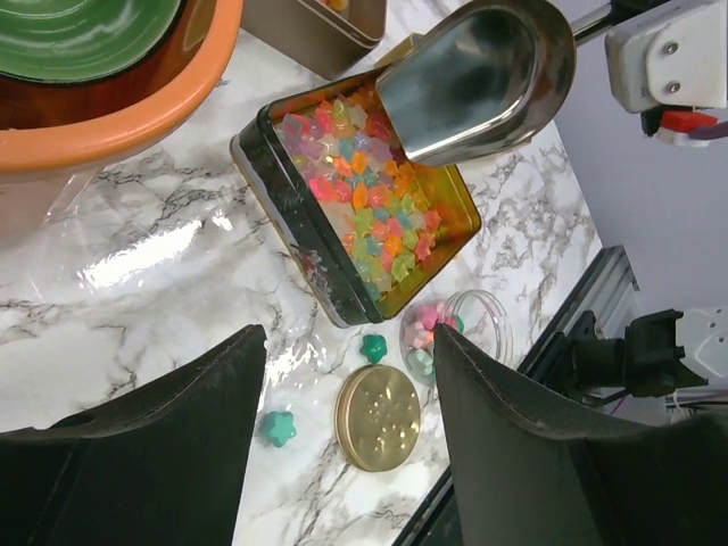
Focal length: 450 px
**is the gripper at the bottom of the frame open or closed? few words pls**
It's open.

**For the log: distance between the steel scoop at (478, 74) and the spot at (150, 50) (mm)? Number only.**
273

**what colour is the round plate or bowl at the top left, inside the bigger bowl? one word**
Green

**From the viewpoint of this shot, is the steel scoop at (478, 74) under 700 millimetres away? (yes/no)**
Yes

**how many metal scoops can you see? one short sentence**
There is one metal scoop.

